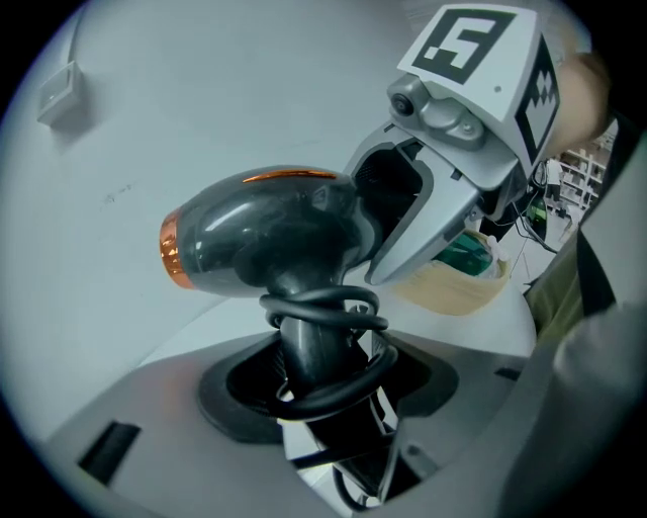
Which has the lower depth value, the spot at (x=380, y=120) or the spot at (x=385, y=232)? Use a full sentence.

Of the spot at (x=380, y=120) and the spot at (x=385, y=232), the one in front from the camera's view is the spot at (x=385, y=232).

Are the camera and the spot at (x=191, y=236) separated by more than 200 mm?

No

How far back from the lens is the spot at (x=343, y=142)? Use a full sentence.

As far as I can tell, the spot at (x=343, y=142) is 431 mm from the camera.

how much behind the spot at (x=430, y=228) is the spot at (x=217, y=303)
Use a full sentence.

With the spot at (x=430, y=228) set to zero depth, the spot at (x=217, y=303) sits at 252 mm.

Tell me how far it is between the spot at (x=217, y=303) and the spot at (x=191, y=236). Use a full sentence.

The real-world distance between the spot at (x=217, y=303) and the spot at (x=191, y=236) is approximately 331 mm.

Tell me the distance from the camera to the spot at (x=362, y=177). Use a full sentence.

The depth of the spot at (x=362, y=177) is 130 mm.

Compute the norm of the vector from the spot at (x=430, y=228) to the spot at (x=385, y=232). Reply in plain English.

Straight-line distance, the spot at (x=430, y=228) to the spot at (x=385, y=232): 46 mm.

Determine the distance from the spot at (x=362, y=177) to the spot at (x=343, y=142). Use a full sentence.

Between the spot at (x=362, y=177) and the spot at (x=343, y=142), the distance is 429 mm.

